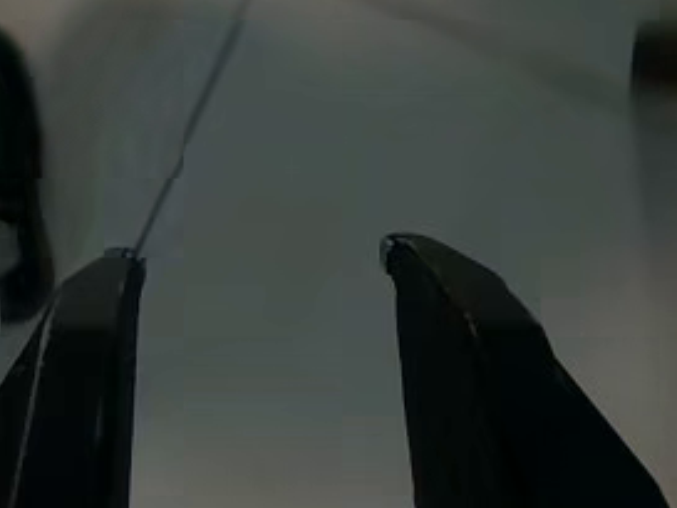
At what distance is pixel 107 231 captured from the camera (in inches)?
26.45

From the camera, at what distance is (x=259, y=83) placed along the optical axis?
0.666 metres

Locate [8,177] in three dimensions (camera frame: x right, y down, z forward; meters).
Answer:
(-0.218, -0.050, 0.636)

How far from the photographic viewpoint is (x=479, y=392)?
0.273ft

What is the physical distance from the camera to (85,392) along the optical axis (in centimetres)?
7.8

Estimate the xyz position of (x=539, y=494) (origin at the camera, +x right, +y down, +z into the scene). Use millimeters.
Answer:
(14, 17, 76)

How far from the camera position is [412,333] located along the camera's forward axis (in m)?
0.101

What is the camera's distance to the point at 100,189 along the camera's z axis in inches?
26.13

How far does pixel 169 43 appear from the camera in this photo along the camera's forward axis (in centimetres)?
64.6

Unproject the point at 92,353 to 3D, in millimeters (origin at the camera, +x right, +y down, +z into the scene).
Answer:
(-20, 8, 82)

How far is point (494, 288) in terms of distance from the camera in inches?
3.78

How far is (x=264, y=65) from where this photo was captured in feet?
2.179
